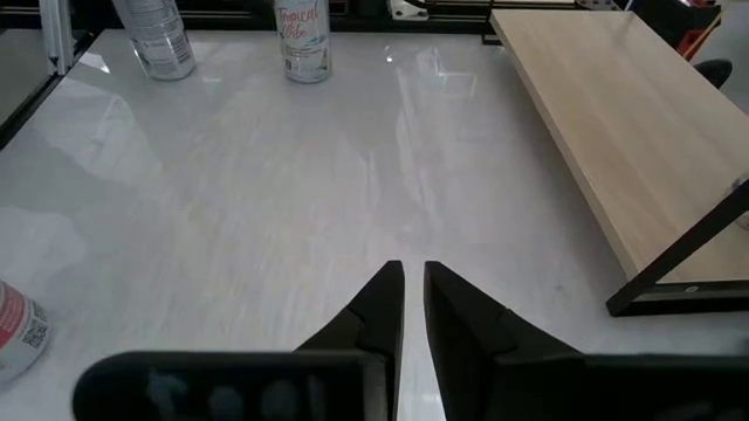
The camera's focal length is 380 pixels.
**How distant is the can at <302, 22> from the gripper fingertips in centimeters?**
36.1

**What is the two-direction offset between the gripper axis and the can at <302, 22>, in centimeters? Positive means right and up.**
(-9.1, 10.3)

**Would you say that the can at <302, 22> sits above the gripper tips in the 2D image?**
yes

